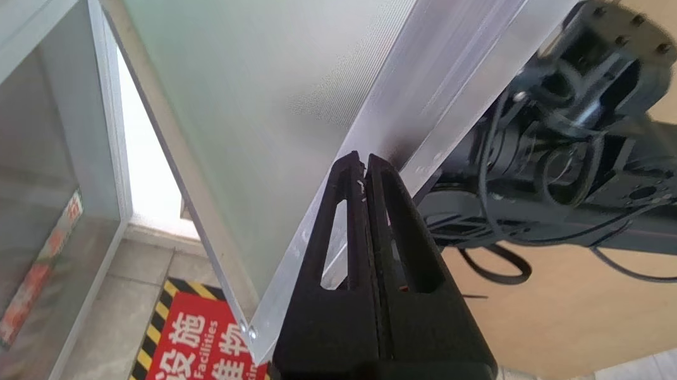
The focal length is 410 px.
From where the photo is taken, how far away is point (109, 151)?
0.814 m

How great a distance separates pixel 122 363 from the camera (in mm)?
1106

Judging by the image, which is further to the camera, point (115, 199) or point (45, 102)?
point (115, 199)

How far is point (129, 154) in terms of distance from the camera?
918mm

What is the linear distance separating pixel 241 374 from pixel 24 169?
0.881 meters

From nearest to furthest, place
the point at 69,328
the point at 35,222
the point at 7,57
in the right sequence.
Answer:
the point at 7,57 → the point at 35,222 → the point at 69,328

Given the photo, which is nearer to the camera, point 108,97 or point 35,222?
point 35,222

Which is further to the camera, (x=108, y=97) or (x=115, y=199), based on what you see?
(x=115, y=199)

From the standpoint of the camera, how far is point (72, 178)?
678 millimetres

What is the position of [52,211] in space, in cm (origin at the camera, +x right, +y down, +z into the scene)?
(-44.8, 3.3, 62.7)

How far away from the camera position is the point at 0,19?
0.448 metres

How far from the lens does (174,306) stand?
4.057 feet

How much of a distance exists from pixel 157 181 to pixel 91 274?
0.838 feet

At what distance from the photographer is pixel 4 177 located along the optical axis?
486 millimetres

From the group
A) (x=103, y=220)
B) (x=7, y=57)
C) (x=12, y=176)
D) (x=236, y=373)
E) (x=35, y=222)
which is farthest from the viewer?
(x=236, y=373)

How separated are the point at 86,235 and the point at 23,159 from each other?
0.340 meters

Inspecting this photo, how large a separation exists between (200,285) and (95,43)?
853 millimetres

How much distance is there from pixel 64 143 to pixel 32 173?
85mm

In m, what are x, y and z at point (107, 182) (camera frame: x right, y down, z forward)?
(-0.486, -0.016, 0.848)

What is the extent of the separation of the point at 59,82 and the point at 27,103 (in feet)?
0.268

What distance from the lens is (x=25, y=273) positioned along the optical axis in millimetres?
588

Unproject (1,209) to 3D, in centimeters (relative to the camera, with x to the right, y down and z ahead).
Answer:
(-41.9, 2.5, 49.6)

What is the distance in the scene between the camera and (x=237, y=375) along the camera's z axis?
3.888 feet
